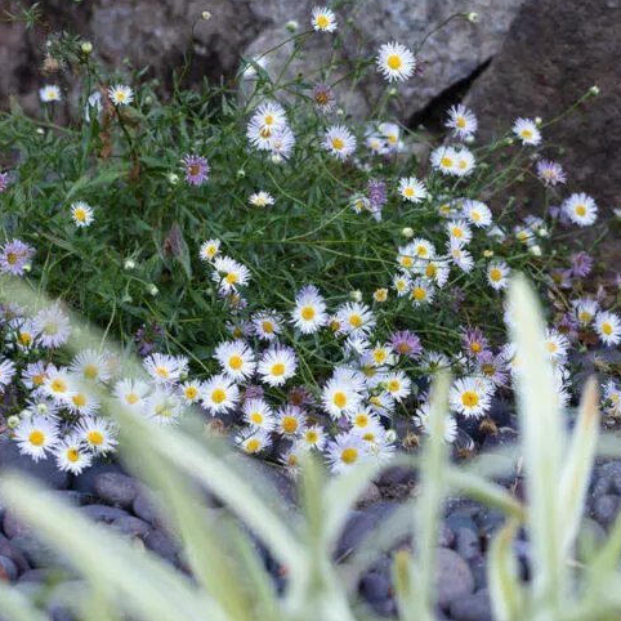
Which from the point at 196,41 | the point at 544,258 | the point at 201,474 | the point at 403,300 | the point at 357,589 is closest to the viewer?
the point at 201,474

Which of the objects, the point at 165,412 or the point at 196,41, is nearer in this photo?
the point at 165,412

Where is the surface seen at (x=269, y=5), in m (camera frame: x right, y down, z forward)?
(-0.11, -0.85, 3.35)

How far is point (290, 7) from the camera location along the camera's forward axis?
333 centimetres

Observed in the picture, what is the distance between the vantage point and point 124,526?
184 cm

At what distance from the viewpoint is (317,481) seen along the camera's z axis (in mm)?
1101

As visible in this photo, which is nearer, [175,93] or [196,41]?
[175,93]

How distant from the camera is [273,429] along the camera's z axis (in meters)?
2.08

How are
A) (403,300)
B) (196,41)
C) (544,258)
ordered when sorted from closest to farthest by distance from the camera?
(403,300), (544,258), (196,41)

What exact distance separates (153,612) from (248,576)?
26 cm

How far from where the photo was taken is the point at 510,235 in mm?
2708

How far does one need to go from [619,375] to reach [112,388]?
101cm

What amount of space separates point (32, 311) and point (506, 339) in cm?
95

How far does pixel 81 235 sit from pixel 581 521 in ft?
3.40

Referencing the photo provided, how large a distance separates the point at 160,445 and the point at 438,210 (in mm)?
1355

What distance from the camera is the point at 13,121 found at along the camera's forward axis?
93.1 inches

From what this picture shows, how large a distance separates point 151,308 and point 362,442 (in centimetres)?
44

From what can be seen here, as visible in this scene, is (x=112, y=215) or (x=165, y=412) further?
(x=112, y=215)

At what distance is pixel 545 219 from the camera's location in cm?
276

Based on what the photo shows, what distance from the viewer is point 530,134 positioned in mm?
2553

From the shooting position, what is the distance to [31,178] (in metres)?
2.22

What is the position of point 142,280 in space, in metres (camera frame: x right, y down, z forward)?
(-0.29, -0.05, 2.09)

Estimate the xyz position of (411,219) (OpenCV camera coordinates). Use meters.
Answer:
(0.20, -0.18, 2.35)
